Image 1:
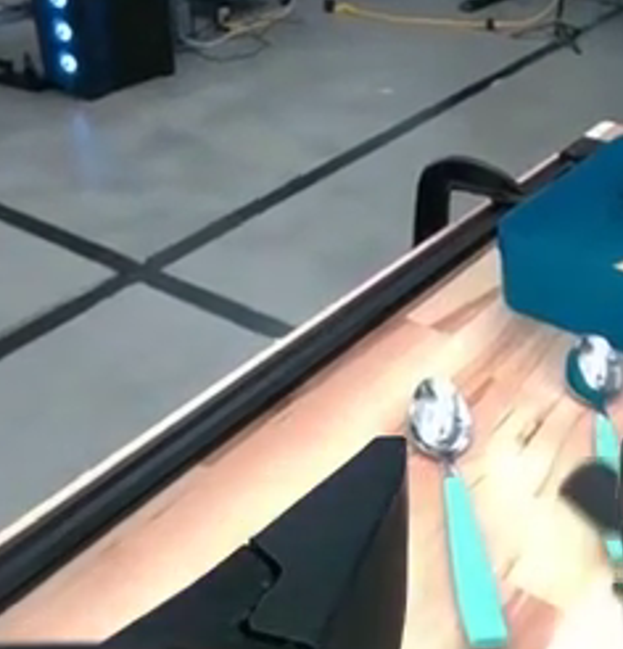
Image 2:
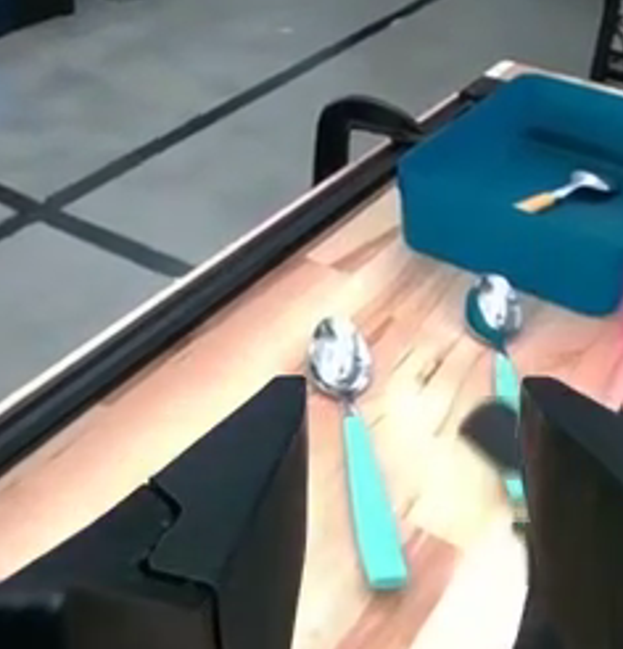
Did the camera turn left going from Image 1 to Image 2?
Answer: No.
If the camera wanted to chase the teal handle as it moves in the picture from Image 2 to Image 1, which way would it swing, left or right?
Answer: Right.
